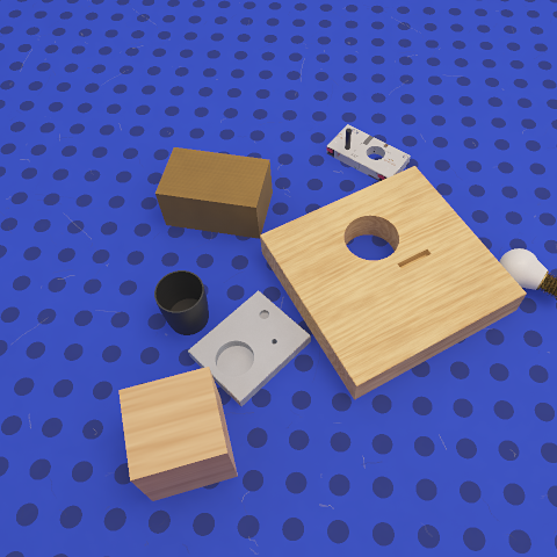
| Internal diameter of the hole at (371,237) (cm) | 4.2 centimeters |
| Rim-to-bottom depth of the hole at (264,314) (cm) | 0.4 centimeters |
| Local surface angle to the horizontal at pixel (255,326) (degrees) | 0 deg |
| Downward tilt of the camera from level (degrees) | 58 deg |
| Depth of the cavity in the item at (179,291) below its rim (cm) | 3.5 centimeters |
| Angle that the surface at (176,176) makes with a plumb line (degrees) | 90 deg |
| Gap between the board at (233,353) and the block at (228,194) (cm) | 5.5 centimeters |
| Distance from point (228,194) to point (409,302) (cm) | 15.9 centimeters |
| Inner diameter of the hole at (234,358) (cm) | 2.7 centimeters |
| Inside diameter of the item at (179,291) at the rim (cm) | 3.2 centimeters |
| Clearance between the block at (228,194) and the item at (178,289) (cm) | 6.3 centimeters |
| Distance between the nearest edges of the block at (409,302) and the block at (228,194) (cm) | 1.4 centimeters |
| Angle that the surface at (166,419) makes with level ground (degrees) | 0 deg |
